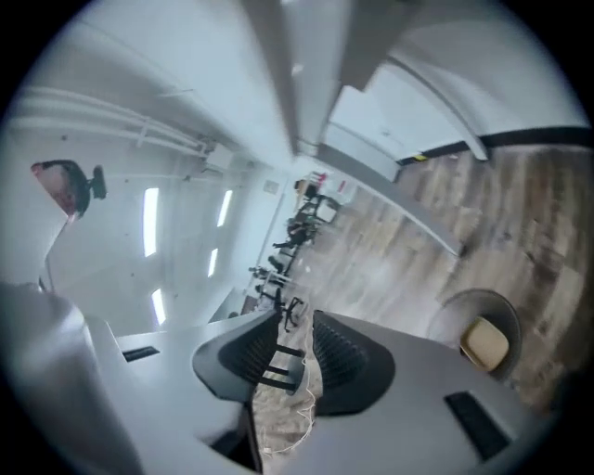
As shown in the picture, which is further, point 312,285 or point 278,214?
point 278,214

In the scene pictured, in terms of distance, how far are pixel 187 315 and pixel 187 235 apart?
3160 mm

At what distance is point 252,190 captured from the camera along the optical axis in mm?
4859

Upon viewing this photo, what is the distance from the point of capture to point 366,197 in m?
1.522

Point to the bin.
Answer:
[461,312]

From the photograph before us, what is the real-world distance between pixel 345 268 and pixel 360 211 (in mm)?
692

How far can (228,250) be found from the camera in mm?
5114

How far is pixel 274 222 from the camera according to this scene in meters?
5.104

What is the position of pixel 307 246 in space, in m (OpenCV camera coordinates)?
(0.317, 0.150, 4.050)

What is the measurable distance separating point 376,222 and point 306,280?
6.008ft

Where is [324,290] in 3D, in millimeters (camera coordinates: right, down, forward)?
(346, 624, 1678)

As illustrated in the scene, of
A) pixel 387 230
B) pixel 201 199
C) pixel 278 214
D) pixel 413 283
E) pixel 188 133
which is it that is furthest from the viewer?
pixel 278 214

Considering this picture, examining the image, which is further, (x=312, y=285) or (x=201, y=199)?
(x=201, y=199)

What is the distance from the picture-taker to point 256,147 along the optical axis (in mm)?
2809

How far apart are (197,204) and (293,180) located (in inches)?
131.81

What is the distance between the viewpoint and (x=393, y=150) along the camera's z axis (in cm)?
86.7

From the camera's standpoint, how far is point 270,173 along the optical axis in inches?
187.95

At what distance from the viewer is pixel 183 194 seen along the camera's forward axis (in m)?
2.891
